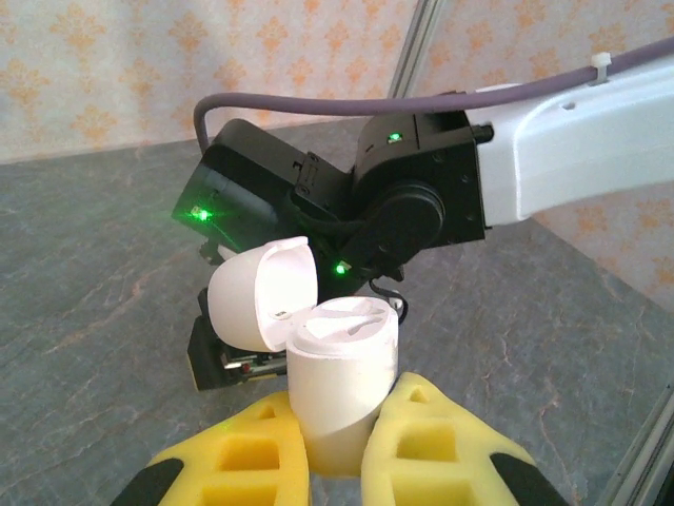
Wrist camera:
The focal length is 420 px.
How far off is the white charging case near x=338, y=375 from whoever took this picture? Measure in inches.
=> 2.8 in from the camera.
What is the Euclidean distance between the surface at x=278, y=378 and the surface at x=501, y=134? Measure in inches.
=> My estimate is 11.9 in.
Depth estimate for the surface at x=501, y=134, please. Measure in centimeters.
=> Roughly 18.5 cm.
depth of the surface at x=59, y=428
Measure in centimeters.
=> Approximately 32.2 cm.
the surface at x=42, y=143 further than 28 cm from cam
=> yes
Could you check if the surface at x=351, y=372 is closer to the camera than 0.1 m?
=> yes
